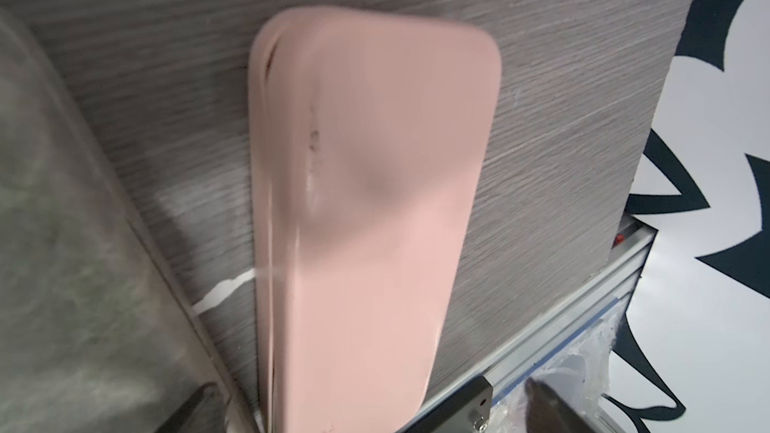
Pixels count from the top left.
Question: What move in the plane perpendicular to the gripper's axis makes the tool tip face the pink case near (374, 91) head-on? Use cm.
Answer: left: 0.3 / up: 6.9

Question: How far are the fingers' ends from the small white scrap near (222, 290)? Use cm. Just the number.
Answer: 6.1

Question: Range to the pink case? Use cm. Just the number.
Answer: 7.9

